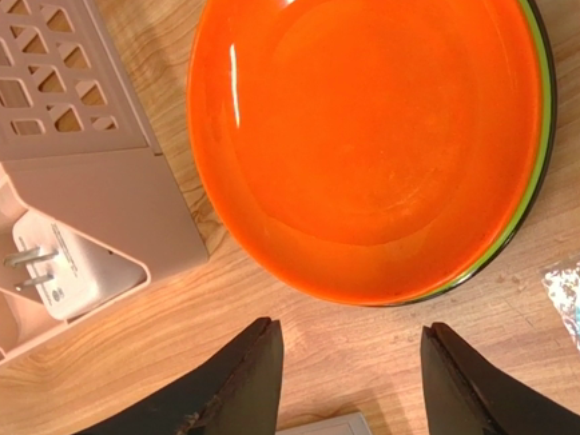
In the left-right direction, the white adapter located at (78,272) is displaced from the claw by 129 millimetres left.
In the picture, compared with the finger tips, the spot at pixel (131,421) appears lower.
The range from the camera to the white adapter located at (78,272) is 274 millimetres.
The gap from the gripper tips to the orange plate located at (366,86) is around 117 millimetres.
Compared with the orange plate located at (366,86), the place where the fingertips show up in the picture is lower.
